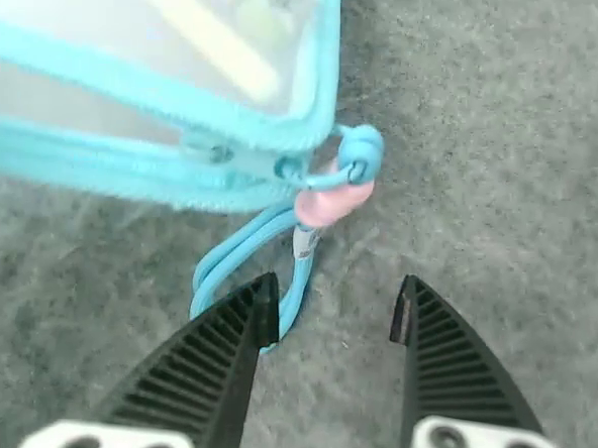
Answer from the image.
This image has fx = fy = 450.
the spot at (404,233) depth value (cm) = 20.6
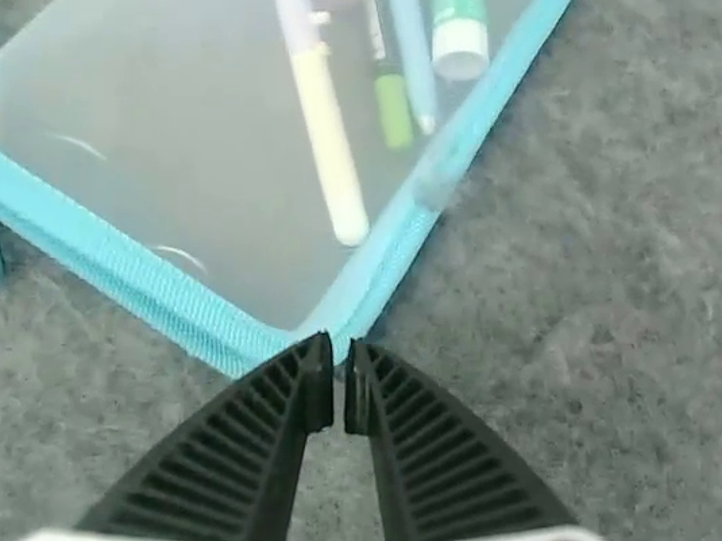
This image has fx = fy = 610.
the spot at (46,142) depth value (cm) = 19.0
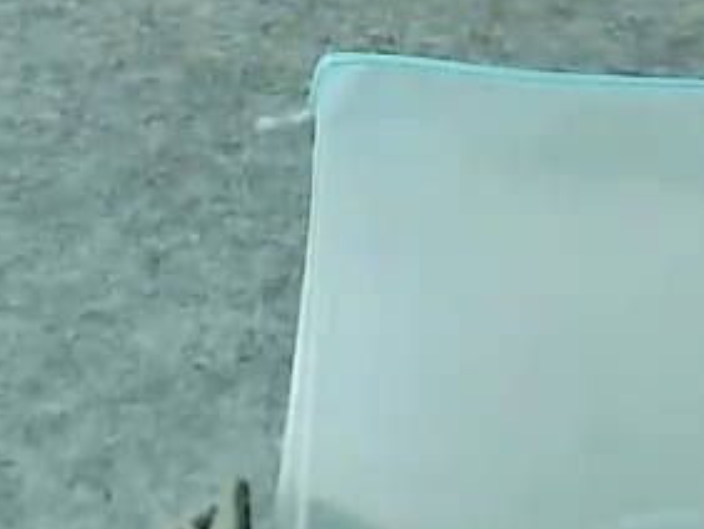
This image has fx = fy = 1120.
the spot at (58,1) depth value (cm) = 32.4
